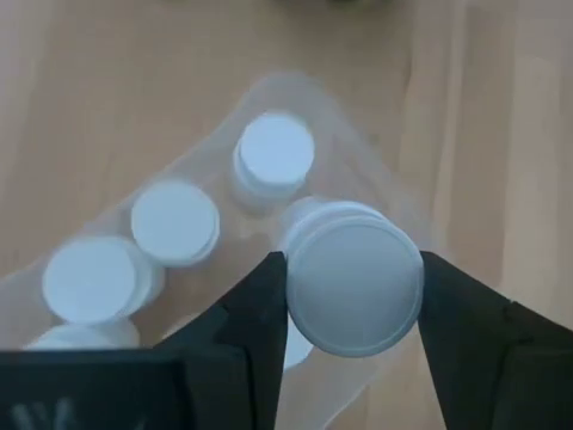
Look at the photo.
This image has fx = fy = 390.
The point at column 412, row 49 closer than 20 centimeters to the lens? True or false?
false

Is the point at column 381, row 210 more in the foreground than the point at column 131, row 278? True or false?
false

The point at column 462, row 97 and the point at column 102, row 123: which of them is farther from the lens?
the point at column 462, row 97

